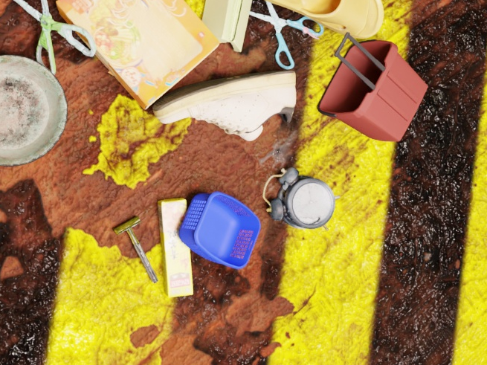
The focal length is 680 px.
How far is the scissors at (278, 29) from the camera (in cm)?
113.1
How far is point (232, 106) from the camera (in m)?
1.018
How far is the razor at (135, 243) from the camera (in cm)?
103.7
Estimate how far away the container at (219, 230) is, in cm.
104.1
